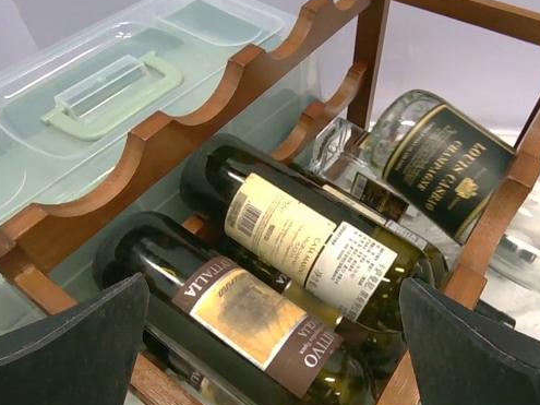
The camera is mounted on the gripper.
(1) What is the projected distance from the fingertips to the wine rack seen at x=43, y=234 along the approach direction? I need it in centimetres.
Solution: 6.6 centimetres.
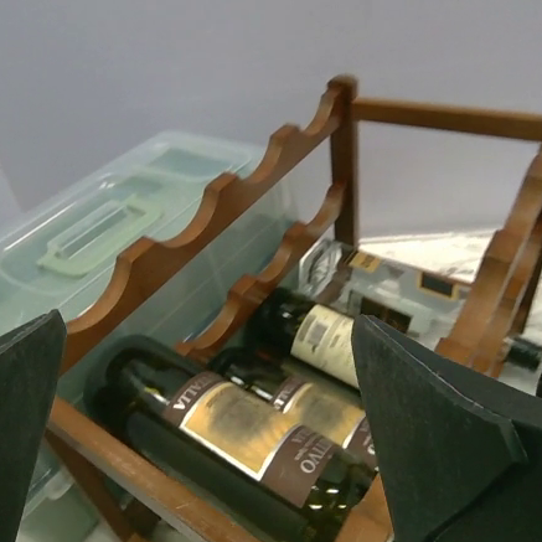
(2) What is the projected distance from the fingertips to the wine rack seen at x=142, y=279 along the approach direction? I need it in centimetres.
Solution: 13.2 centimetres.
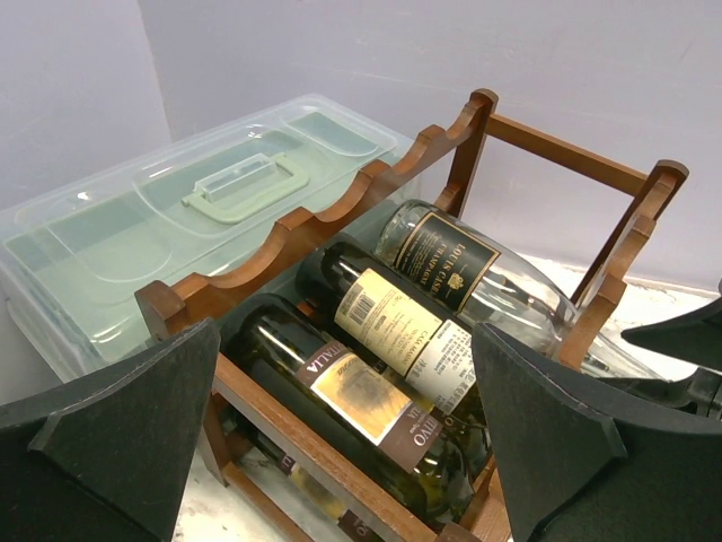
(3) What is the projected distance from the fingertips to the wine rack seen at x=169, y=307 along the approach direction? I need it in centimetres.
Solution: 6.6 centimetres.
